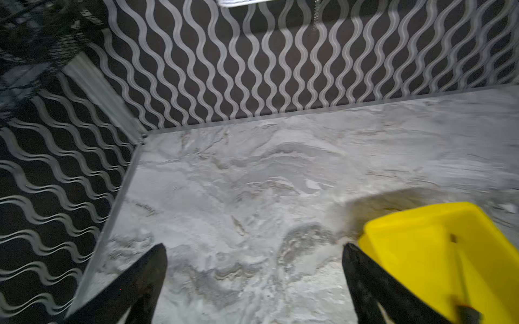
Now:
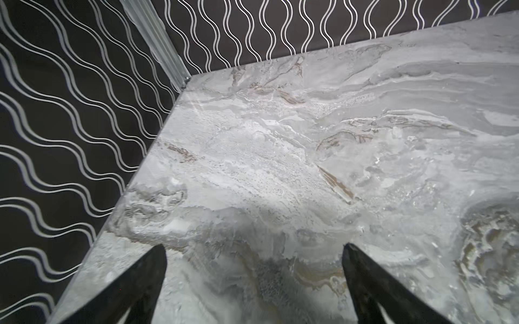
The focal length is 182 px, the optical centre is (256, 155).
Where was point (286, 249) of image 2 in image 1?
[211, 264]
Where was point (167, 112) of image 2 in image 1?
[127, 164]
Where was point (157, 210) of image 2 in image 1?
[134, 252]
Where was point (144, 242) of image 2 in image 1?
hidden
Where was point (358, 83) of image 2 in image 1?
[258, 155]
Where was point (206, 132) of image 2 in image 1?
[163, 191]
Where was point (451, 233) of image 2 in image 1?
[278, 245]
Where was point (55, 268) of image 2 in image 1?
[59, 303]
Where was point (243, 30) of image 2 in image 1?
[187, 106]
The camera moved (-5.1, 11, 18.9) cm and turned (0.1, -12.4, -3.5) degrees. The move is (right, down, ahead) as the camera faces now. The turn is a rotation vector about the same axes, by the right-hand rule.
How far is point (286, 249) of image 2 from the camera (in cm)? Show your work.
Same point in image 1: (211, 264)
Lens distortion: small, but non-square pixels can throw off triangulation
Depth ≈ 17.1 cm
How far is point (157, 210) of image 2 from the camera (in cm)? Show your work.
Same point in image 1: (134, 252)
Lens distortion: small, but non-square pixels can throw off triangulation
Depth ≈ 23.5 cm
